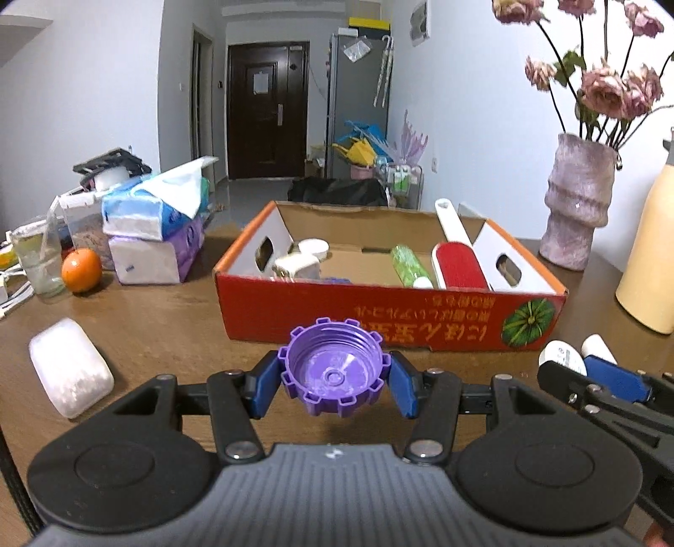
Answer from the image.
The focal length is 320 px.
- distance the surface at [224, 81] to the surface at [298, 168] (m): 1.75
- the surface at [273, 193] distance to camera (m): 3.66
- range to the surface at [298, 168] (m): 4.44
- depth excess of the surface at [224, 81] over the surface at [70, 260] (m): 3.30
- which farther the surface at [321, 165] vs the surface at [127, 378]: surface at [321, 165]
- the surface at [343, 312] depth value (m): 0.26
